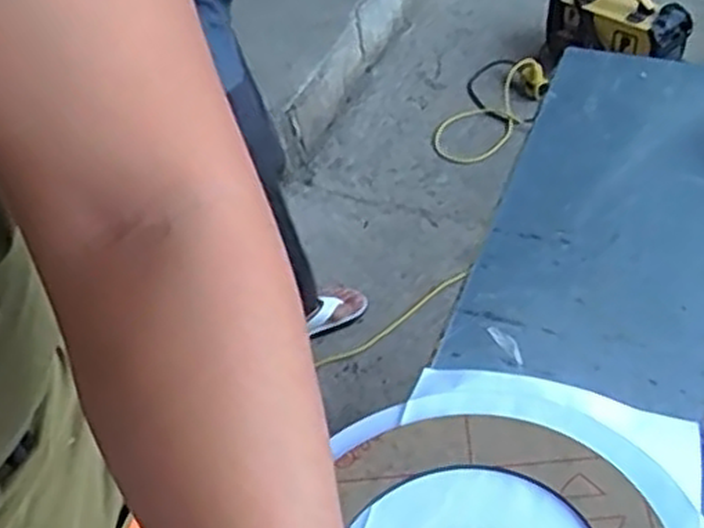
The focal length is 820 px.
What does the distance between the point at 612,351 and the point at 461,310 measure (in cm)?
12.7

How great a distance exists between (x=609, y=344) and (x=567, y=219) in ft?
0.496

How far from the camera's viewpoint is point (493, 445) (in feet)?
1.648

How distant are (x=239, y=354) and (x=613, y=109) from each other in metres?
0.673

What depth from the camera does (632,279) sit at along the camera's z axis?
2.185 feet

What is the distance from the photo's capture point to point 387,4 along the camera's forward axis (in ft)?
7.793

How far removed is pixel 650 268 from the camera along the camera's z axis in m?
0.673

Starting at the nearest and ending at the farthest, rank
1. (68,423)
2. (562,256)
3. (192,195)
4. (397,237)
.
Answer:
(192,195), (68,423), (562,256), (397,237)

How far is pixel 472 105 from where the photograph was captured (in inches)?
86.32

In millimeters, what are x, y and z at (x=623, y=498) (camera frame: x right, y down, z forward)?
(160, 139, 460)

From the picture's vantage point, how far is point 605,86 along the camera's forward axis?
87.4 cm

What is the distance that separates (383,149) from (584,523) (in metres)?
1.744

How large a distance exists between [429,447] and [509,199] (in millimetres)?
332

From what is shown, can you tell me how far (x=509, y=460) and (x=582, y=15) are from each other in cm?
188.4

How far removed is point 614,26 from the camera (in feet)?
6.856

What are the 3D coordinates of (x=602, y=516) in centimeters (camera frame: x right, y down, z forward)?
(14.7, 14.8, 45.6)

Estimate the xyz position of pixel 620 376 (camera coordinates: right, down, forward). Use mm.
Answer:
(205, 86, 602)

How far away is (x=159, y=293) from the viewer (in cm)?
28.2

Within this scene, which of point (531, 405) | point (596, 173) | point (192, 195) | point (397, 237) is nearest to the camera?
point (192, 195)

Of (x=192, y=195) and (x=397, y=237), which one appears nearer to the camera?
(x=192, y=195)

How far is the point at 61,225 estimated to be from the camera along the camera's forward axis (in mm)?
286

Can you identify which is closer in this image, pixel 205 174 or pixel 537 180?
pixel 205 174

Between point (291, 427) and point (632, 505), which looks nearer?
point (291, 427)
